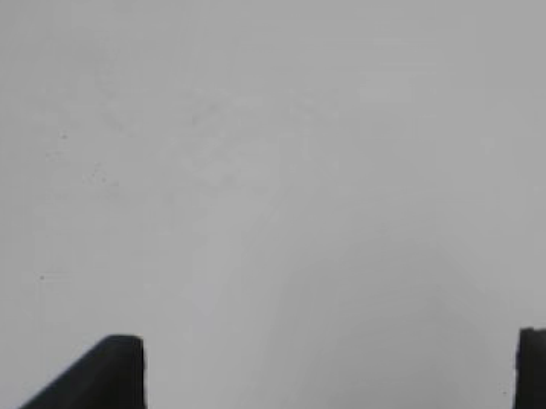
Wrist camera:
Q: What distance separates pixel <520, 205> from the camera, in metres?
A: roughly 0.428 metres
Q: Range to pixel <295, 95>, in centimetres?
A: roughly 48.8 centimetres
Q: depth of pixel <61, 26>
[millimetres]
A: roughly 533 millimetres
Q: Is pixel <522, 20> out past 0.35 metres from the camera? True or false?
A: true
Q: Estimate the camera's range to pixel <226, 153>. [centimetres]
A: roughly 45.8 centimetres
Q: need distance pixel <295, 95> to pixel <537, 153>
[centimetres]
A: roughly 15.8 centimetres
